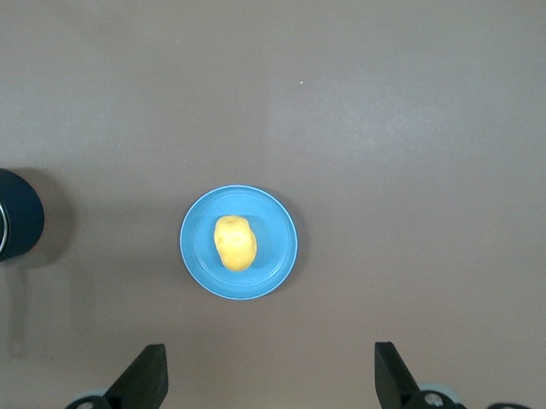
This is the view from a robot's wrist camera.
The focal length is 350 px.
How far apart are the fingertips and the plate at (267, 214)? Answer in a sentence.
The plate sits 44.4 cm from the gripper's fingertips.
